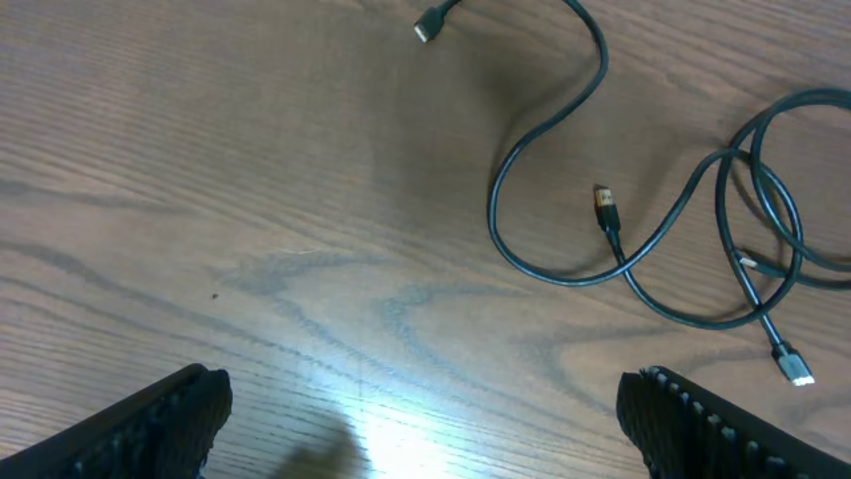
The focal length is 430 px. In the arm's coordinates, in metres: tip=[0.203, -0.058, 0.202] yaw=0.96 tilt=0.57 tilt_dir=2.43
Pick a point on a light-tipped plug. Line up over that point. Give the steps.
Light-tipped plug: pixel (790, 361)
Where the gripper would land: (406, 321)
Error right in the image ≈ 0.281 m
Error up in the image ≈ -0.028 m
Image right, in the arm's axes = (cos(yaw), sin(yaw)) = (cos(0.96), sin(0.96)) = (0.574, 0.819)
Image up, in the arm's axes = (-sin(yaw), cos(yaw)) = (-0.819, 0.574)
Move = error right × image right + error up × image up = 0.281 × (0.574, 0.819) + (-0.028) × (-0.819, 0.574) = (0.184, 0.214) m
Goal = tip + move = (0.203, -0.058) + (0.184, 0.214) = (0.387, 0.156) m
Distance to move = √(0.184² + 0.214²) = 0.282 m
Already lined up (within 0.02 m)? 0.282 ≥ 0.02, so no
